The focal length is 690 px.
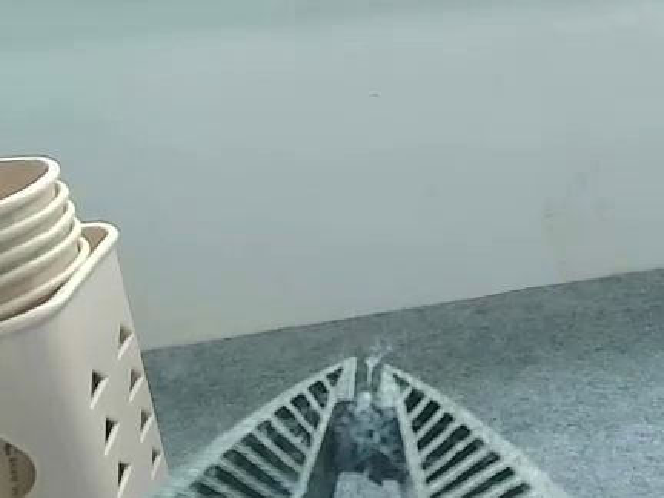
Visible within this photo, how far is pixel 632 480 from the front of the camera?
0.311 m

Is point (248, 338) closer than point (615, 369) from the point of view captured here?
No

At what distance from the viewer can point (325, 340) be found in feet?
1.561

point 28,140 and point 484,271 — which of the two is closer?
point 28,140

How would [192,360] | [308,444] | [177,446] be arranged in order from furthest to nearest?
[192,360]
[177,446]
[308,444]

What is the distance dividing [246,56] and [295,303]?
17.1 centimetres

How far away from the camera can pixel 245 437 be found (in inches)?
4.50

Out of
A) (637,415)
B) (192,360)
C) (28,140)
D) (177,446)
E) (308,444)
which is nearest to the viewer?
(308,444)

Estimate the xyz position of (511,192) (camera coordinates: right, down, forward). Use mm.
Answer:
(125, -40, 475)

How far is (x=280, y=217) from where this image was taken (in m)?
0.469

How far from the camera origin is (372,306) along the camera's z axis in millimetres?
500

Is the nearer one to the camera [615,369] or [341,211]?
[615,369]

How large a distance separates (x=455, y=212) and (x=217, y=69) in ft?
0.597

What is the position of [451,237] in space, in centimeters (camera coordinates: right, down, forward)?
(8.4, -0.8, 48.5)

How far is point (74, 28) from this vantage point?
414 millimetres

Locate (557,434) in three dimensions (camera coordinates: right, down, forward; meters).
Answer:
(0.116, 0.096, 0.349)

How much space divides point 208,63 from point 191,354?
191mm

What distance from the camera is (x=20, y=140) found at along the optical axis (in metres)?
0.438

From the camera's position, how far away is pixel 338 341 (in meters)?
0.471

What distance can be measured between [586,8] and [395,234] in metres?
0.193

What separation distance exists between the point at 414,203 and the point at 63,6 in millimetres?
239

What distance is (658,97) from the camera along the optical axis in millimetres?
455

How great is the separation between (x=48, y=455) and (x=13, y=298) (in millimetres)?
43
